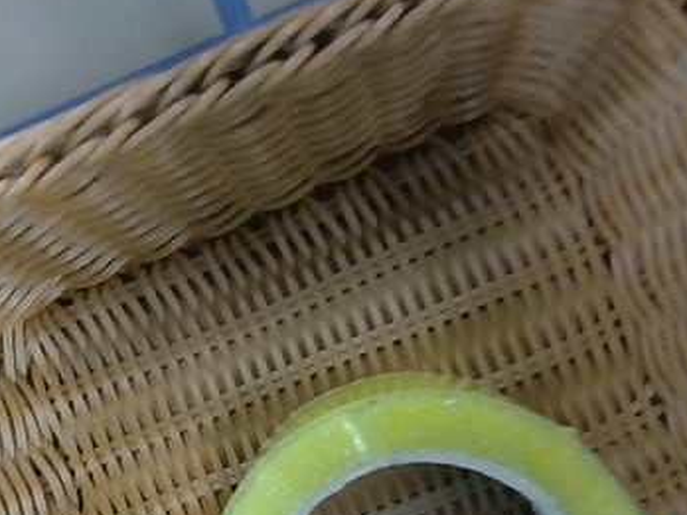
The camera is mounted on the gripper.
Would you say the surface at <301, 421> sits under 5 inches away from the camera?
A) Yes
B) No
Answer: B
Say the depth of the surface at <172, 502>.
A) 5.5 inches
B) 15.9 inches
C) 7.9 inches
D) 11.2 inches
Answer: D
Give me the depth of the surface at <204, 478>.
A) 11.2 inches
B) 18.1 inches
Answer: A
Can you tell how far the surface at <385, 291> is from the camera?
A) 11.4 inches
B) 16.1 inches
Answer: A
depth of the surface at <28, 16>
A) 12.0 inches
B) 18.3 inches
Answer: A
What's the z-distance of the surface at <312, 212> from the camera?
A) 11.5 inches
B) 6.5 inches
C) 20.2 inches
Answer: A
